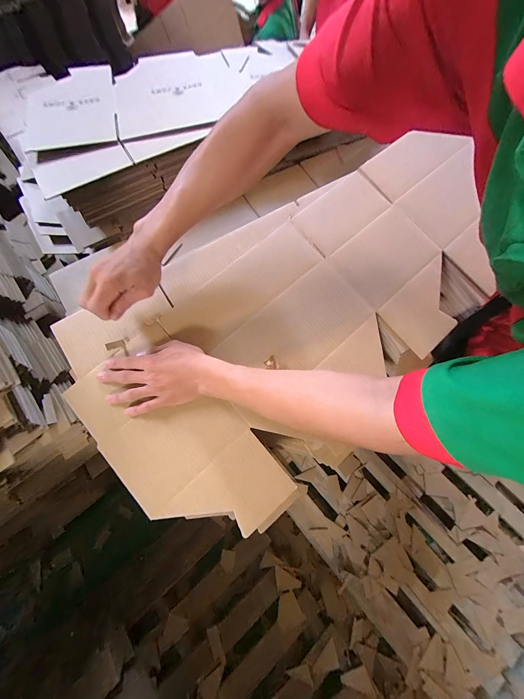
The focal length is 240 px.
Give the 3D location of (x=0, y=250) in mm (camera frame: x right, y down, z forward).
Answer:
(-801, -303, 738)

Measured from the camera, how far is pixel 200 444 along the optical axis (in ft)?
1.249

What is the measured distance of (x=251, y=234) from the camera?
444 millimetres

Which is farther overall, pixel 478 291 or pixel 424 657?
pixel 424 657

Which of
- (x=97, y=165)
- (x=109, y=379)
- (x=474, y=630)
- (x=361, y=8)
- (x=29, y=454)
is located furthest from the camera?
(x=474, y=630)

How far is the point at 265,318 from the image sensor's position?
42.2 cm

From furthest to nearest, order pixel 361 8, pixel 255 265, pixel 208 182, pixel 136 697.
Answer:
1. pixel 136 697
2. pixel 255 265
3. pixel 208 182
4. pixel 361 8

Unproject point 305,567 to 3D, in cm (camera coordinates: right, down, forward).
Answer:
(18.9, 95.2, 105.2)

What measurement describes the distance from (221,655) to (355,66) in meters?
1.615

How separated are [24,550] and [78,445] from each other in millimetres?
770

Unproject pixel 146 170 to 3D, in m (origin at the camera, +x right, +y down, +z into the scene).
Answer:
(-0.253, -0.391, 0.528)

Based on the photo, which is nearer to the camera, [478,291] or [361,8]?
[361,8]

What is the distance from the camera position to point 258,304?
0.425 m

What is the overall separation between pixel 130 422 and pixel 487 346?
66.8 cm

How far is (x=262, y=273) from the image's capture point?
0.436 meters

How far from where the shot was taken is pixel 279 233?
1.488 feet

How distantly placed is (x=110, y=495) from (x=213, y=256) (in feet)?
4.755

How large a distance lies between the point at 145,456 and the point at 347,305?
422mm

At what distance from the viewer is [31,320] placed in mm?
669

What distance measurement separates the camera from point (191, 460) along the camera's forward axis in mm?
375

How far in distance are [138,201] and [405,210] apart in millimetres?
576

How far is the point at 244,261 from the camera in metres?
0.437

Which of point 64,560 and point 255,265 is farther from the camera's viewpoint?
point 64,560
